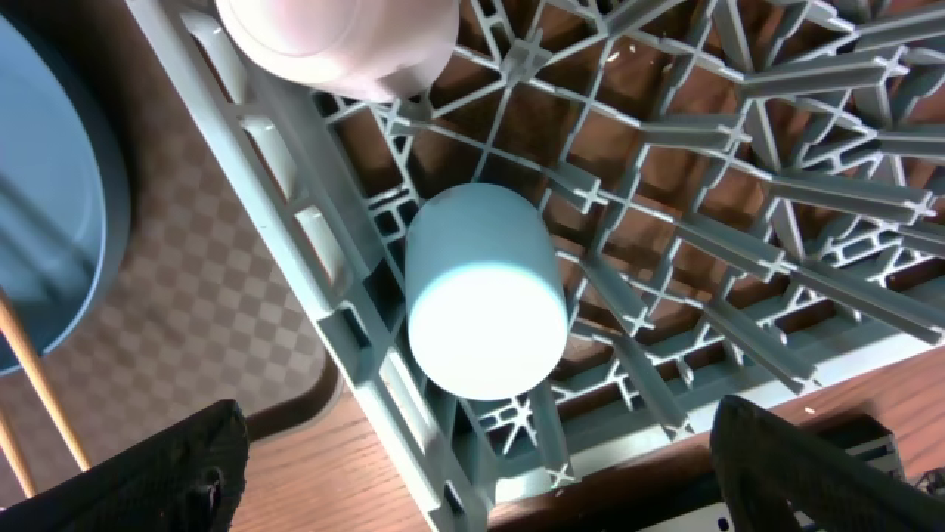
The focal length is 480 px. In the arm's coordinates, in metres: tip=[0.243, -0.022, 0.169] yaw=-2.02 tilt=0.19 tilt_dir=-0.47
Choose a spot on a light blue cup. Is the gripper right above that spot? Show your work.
Light blue cup: at (485, 288)
Going straight down, the gripper lands at: (468, 313)
Error right in the picture ≈ 0.006 m
Error up in the picture ≈ 0.009 m
Picture right, in the arm's axes = (cos(yaw), sin(yaw)) = (cos(-2.02), sin(-2.02)) = (-0.434, -0.901)
Picture up, in the arm's axes = (-sin(yaw), cos(yaw)) = (0.901, -0.434)
Move = error right × picture right + error up × picture up = 0.006 × (-0.434, -0.901) + 0.009 × (0.901, -0.434) = (0.006, -0.009) m
New position = tip + move = (0.243, -0.022) + (0.006, -0.009) = (0.249, -0.031) m
Length of the move = √(0.006² + (-0.009)²) = 0.011 m
Lined up (within 0.02 m)? 0.011 < 0.02, so yes
